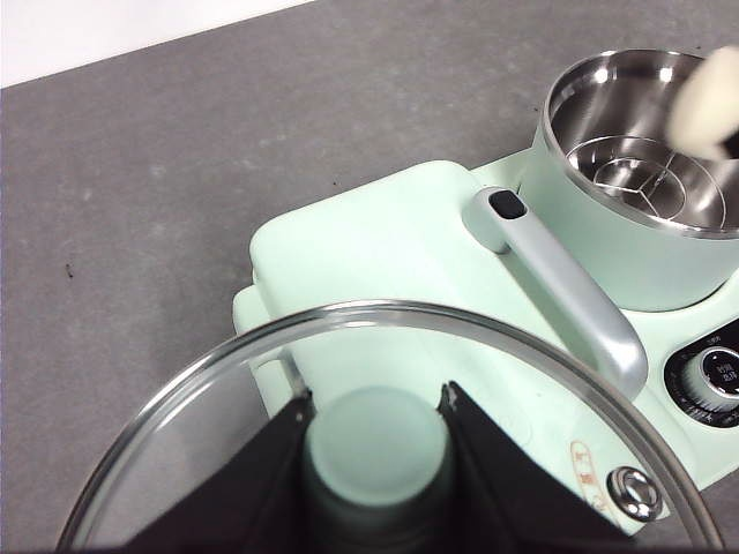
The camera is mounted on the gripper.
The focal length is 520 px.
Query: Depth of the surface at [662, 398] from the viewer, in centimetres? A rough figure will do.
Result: 31 cm
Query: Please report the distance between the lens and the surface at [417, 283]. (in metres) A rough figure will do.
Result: 0.31 m
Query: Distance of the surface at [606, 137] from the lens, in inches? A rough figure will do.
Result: 15 in
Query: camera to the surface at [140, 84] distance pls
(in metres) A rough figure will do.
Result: 0.56 m
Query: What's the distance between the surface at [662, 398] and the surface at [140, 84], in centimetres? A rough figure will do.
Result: 56 cm
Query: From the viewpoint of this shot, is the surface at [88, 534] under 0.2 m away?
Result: yep
